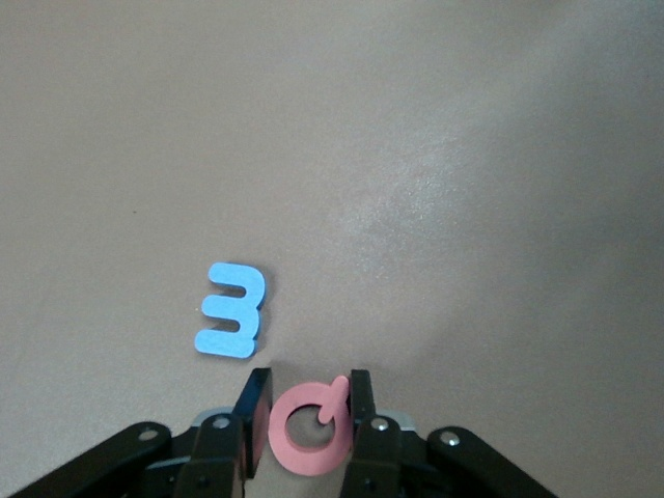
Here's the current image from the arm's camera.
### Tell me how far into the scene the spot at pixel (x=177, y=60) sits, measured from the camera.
7.8 in

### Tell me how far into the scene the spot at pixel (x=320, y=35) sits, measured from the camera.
7.9 in

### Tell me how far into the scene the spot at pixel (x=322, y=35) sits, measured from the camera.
7.9 in

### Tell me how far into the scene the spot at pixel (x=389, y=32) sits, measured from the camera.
7.9 in

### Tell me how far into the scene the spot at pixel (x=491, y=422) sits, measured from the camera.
6.2 in

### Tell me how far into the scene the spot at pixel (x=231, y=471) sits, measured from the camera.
3.5 in

